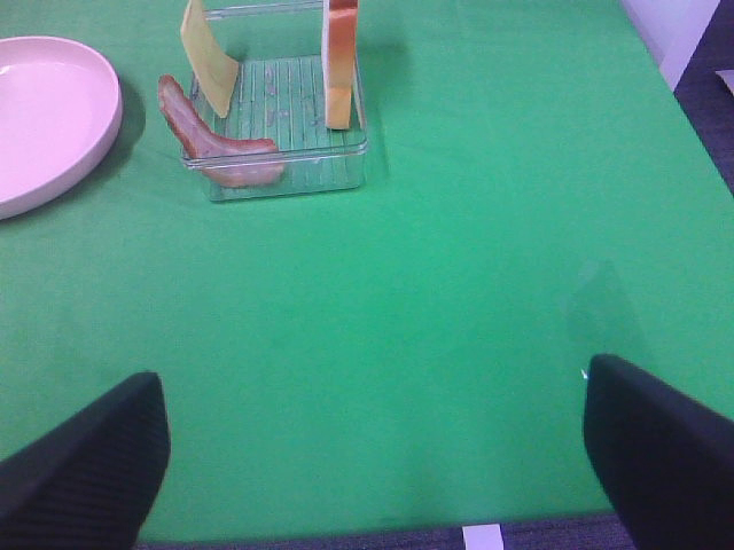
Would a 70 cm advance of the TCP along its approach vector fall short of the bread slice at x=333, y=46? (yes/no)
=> No.
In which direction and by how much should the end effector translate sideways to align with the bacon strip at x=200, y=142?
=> Left by 11.4 cm.
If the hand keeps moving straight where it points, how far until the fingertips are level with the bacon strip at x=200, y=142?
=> 32.0 cm.
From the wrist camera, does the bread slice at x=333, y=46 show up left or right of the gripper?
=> Left.
